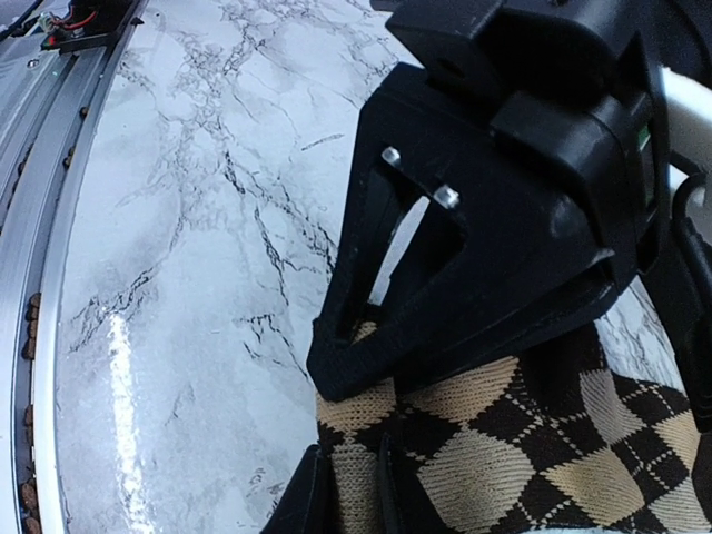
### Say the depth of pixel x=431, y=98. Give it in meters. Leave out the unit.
0.077

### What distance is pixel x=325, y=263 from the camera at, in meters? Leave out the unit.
0.148

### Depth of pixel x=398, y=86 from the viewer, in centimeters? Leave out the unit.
8.4

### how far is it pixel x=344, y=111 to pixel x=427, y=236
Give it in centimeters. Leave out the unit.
13.1

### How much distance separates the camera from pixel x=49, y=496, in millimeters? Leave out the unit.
76

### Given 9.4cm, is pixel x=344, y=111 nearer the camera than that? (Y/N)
N.

